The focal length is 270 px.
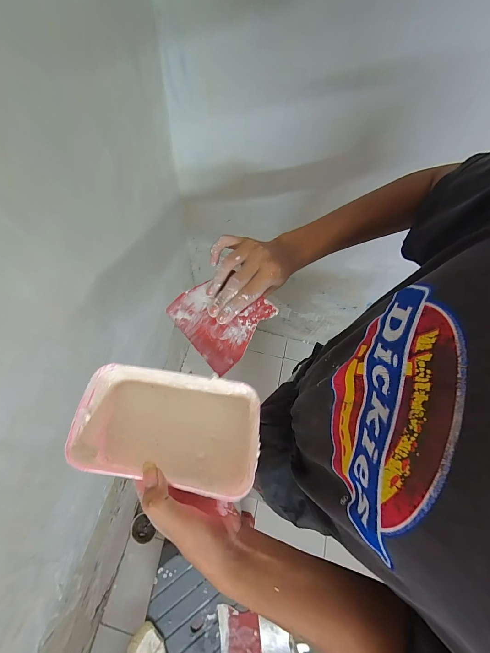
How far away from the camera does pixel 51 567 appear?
543 millimetres

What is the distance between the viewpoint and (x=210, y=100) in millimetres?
554

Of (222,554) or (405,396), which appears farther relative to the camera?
(222,554)

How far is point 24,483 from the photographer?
394 millimetres

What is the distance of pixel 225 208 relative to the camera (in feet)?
2.628

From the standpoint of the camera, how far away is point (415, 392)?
20.6 cm

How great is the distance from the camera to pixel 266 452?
0.470 metres

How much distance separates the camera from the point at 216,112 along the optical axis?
1.891 ft

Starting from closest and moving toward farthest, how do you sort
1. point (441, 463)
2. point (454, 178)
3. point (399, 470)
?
1. point (441, 463)
2. point (399, 470)
3. point (454, 178)

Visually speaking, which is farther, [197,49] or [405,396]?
[197,49]

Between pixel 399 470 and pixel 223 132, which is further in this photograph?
pixel 223 132

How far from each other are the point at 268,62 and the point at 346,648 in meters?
0.736

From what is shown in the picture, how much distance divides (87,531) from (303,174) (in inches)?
41.11

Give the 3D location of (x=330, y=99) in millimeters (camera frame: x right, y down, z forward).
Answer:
(149, -411, 498)

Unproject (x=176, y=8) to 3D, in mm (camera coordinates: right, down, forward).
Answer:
(-112, -508, 413)

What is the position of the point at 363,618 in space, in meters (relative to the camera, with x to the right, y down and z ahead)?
(0.110, 0.278, 0.277)

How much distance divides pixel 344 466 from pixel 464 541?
0.321 ft

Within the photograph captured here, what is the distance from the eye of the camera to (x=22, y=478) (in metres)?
0.389

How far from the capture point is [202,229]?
90.3cm

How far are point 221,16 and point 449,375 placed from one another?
55.5 centimetres

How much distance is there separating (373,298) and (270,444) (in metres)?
0.776

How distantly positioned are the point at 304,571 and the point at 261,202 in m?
0.763

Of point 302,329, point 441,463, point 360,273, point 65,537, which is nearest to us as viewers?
point 441,463
